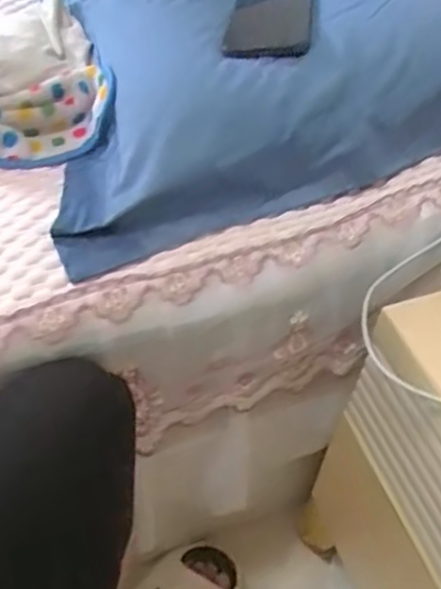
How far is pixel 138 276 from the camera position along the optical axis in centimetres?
51.5

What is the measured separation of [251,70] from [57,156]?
0.197 m

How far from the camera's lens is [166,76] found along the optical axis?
22.11 inches

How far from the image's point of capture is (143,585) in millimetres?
787

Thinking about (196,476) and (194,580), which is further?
(194,580)

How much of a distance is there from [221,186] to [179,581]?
1.609 feet

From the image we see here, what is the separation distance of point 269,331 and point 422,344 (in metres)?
0.131

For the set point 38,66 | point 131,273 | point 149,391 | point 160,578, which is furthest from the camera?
point 160,578

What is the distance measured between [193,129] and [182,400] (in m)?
0.242

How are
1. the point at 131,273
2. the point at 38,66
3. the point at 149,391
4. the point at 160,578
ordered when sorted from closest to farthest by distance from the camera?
the point at 131,273 < the point at 149,391 < the point at 38,66 < the point at 160,578

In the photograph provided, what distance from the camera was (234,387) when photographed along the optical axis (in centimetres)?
60.6

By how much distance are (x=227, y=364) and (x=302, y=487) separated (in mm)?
347

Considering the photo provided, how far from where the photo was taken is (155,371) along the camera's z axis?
0.562m

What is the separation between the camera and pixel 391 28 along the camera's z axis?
1.814ft

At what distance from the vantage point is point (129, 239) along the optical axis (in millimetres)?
527

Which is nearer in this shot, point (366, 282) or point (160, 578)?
point (366, 282)

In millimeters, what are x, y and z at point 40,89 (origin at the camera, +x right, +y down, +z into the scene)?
(-168, -191, 590)

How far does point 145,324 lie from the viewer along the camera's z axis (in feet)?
1.708

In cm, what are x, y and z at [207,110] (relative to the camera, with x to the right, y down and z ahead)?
(-1.1, -15.4, 52.6)

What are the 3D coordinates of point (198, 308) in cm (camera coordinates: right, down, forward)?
(-1.8, 1.0, 53.0)

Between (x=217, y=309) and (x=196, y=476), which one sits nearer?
(x=217, y=309)

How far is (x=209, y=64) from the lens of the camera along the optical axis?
1.771 feet

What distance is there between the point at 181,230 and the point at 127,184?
2.32 inches
